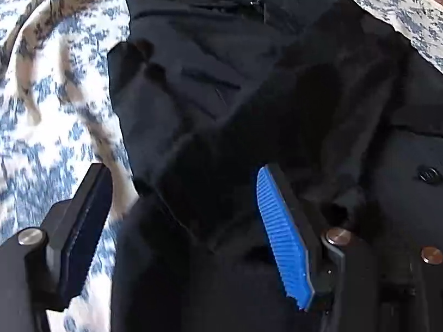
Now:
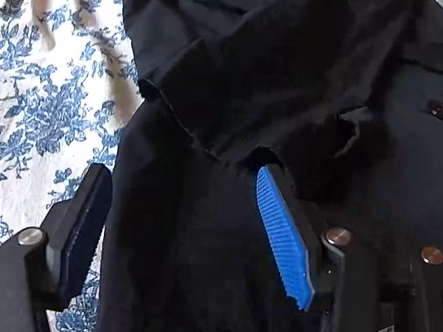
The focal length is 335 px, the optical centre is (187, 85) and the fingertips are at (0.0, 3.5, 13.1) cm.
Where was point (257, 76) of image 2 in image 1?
[251, 158]
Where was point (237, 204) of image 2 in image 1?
[237, 299]
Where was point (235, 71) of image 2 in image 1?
[229, 156]
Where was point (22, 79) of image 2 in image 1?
[9, 158]
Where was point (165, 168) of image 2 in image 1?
[164, 266]
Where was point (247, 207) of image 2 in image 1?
[247, 298]
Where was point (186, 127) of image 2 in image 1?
[182, 222]
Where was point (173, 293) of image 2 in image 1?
out of view
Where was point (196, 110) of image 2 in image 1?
[191, 202]
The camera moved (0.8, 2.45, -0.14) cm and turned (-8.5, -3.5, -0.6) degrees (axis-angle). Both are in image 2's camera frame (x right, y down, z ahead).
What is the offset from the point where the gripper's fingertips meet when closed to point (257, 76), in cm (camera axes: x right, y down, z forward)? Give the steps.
Match in image 1: (251, 158)
Lens distortion: too large to triangulate
Depth ~ 20.0 cm
Right of the camera = (x - centre x) * depth / focal length = (257 - 187) * 20.0 / 335 = 4.2 cm
Down from the camera = (y - centre y) * depth / focal length = (76 - 85) * 20.0 / 335 = -0.5 cm
Offset = (right, down, depth) - fingertips = (4.2, -0.5, 20.0) - (0.0, 3.5, 13.1) = (4.2, -4.0, 6.9) cm
Is that point where the fingertips would close? no
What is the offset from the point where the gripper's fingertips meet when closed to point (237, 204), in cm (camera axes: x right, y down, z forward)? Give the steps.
Match in image 1: (237, 299)
Lens distortion: too large to triangulate
Depth ~ 14.7 cm
Right of the camera ~ 2.3 cm
Down from the camera ~ 5.5 cm
Offset = (right, down, depth) - fingertips = (2.3, 5.5, 14.7) - (0.0, 3.5, 13.1) = (2.3, 2.0, 1.6) cm
Is that point where the fingertips would close? no
